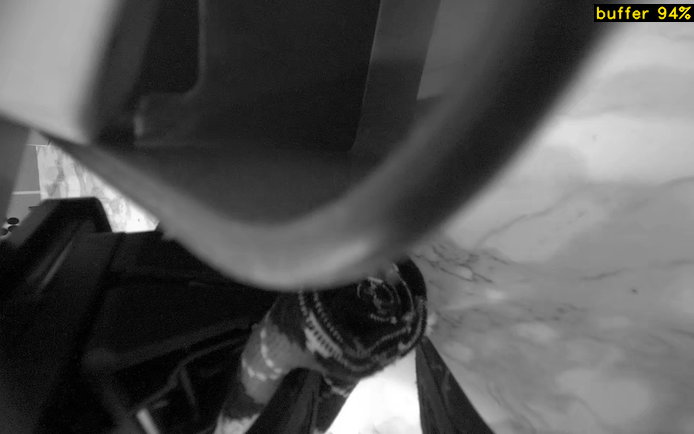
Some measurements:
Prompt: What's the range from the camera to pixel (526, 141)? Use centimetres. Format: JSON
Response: {"value_cm": 8}

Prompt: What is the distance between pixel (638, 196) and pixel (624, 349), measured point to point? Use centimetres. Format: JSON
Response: {"value_cm": 4}

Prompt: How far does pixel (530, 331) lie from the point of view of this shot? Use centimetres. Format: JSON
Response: {"value_cm": 8}

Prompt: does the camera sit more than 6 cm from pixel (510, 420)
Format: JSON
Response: {"value": true}

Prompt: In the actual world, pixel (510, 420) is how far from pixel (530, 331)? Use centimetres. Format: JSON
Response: {"value_cm": 3}

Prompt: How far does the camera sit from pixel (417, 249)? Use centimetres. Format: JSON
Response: {"value_cm": 10}

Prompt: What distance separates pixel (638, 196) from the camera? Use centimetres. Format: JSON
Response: {"value_cm": 7}

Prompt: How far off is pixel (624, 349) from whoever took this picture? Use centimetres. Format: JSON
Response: {"value_cm": 7}

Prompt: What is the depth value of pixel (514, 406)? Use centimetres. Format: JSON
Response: {"value_cm": 9}

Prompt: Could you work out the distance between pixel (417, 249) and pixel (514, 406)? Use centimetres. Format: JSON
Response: {"value_cm": 6}

